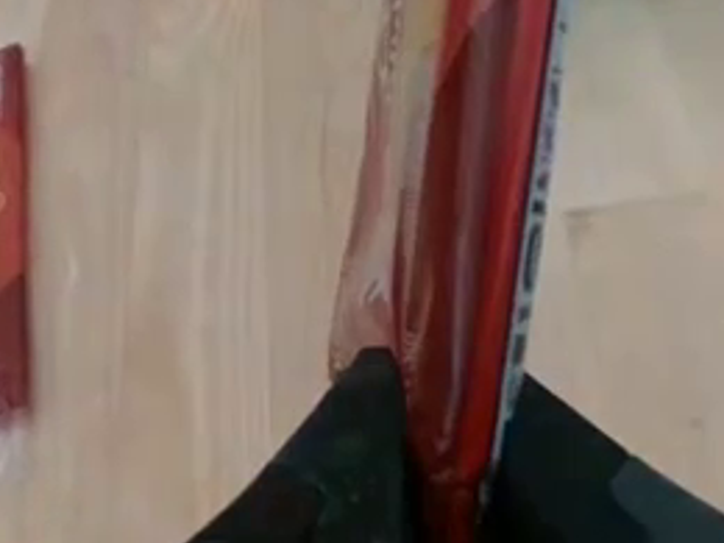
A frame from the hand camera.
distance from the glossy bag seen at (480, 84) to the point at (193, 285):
219 millimetres
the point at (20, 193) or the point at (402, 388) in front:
the point at (402, 388)
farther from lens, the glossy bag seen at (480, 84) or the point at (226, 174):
the point at (226, 174)
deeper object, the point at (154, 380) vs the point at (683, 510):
the point at (154, 380)
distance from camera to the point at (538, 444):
79 millimetres
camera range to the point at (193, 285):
285 millimetres
